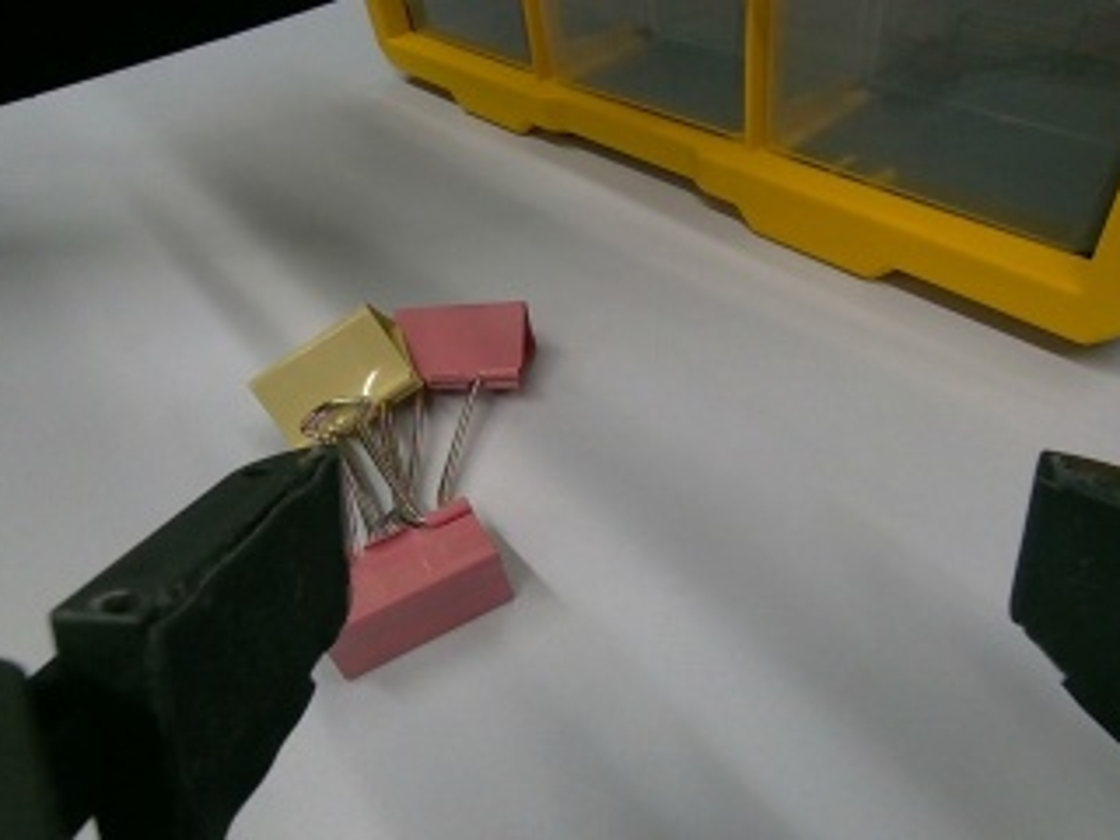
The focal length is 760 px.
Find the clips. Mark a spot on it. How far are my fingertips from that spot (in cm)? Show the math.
Where the fingertips would meet: pixel (664, 464), depth ~ 11.2 cm
Clips: pixel (421, 582), depth ~ 16.6 cm
Forward = object depth - fingertip depth = 16.6 - 11.2 = 5.4 cm
Right of the fingertips ~ -4.9 cm
Down from the fingertips ~ 2.9 cm
Distance = sqrt(forward**2 + right**2 + down**2) = sqrt(5.4**2 + (-4.9)**2 + 2.9**2) = 7.8 cm
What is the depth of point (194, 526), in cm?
7.0
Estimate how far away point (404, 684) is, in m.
0.169
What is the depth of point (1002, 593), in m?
0.165
